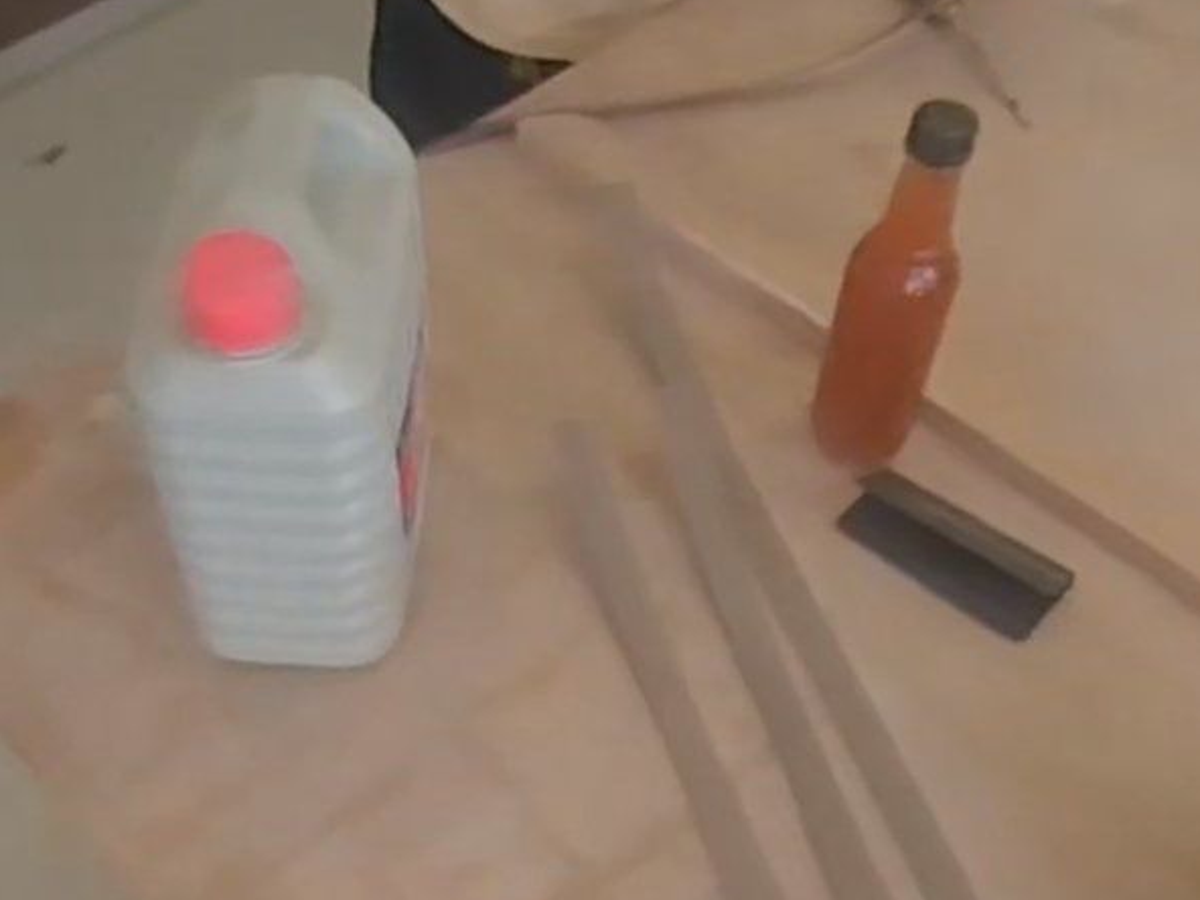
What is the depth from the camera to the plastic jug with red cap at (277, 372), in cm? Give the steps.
Edge pixels: (284, 73), (281, 668)
Actual size across the view ≈ 27.4 cm
Apparent size = √((284 − 281)² + (668 − 73)²) = 595 px
Focal length ≈ 1510 px
Depth = focal length × actual size ÷ apparent size = 1510 × 27.4 ÷ 595 = 69.5 cm
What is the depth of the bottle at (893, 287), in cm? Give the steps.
Edge pixels: (959, 100), (844, 468)
Actual size across the view ≈ 19.0 cm
Apparent size = √((959 − 844)² + (468 − 100)²) = 386 px
Depth = focal length × actual size ÷ apparent size = 1510 × 19.0 ÷ 386 = 74.3 cm
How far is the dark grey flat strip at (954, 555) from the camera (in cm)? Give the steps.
Edge pixels: (854, 497), (1051, 614)
Actual size across the view ≈ 11.7 cm
Apparent size = √((1051 − 854)² + (614 − 497)²) = 229 px
Depth = focal length × actual size ÷ apparent size = 1510 × 11.7 ÷ 229 = 77.1 cm
